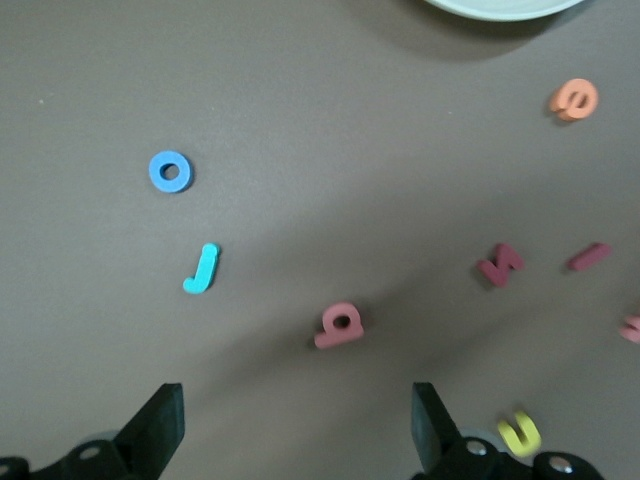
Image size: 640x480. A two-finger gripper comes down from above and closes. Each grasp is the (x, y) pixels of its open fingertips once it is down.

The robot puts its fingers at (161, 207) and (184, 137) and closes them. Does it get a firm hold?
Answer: Yes

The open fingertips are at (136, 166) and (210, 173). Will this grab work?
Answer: Yes

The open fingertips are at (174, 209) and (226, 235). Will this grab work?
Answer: No

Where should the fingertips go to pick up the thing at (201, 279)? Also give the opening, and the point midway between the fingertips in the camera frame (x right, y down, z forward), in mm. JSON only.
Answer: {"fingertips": [[180, 255], [231, 281]], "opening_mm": 36, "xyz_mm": [-75, 15, 248]}

